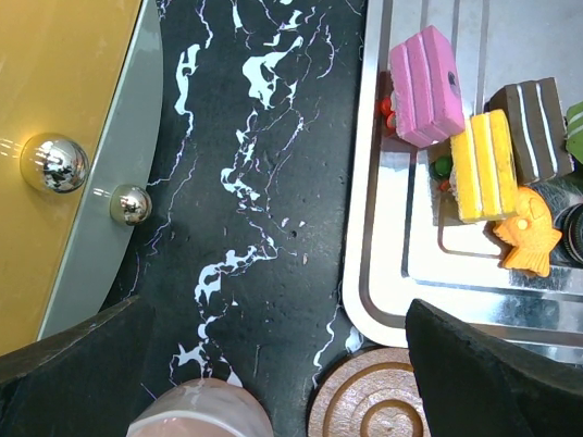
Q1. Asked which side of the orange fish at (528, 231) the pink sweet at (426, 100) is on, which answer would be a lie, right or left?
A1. Right

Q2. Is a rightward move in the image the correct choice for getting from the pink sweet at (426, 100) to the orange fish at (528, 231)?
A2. Yes

